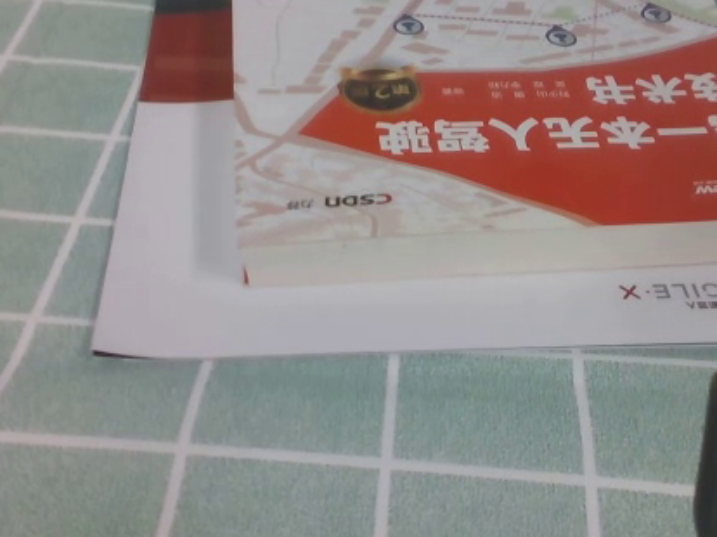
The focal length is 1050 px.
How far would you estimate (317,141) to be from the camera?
13.35 inches

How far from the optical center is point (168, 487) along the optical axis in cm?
26.4

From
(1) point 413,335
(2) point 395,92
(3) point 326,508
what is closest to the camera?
(3) point 326,508

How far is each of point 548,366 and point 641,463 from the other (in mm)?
37

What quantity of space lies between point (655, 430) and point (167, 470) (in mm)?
123

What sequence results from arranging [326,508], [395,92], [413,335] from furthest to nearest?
[395,92] → [413,335] → [326,508]

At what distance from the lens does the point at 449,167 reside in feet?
1.06

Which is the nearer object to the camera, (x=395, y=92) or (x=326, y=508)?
(x=326, y=508)

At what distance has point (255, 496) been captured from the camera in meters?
0.26

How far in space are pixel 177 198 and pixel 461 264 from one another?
0.320ft

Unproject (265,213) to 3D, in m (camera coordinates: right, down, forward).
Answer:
(-0.027, -0.016, 0.313)

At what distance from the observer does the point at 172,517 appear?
0.26 metres

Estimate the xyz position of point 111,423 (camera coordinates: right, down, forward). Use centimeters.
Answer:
(-6.4, 4.0, 28.0)

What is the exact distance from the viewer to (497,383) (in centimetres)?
28.2

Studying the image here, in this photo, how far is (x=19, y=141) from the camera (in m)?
0.37

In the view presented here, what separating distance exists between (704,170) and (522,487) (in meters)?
0.12

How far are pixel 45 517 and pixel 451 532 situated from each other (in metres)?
0.10

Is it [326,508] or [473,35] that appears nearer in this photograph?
[326,508]

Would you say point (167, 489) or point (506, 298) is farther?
point (506, 298)

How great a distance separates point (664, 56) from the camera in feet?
1.21

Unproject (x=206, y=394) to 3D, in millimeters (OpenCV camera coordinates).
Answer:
(-40, 33, 285)

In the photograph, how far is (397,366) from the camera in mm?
289

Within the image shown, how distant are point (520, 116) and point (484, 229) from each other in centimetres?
5.9
